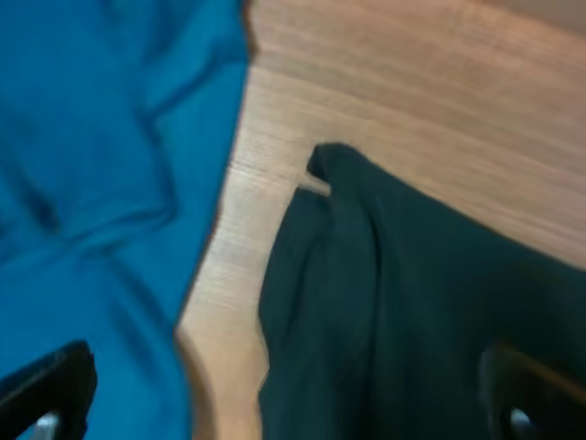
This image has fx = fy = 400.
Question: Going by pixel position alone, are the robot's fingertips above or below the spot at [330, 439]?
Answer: above

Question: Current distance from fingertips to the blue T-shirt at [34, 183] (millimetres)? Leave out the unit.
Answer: 236

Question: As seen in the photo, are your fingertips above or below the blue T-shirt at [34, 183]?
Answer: below

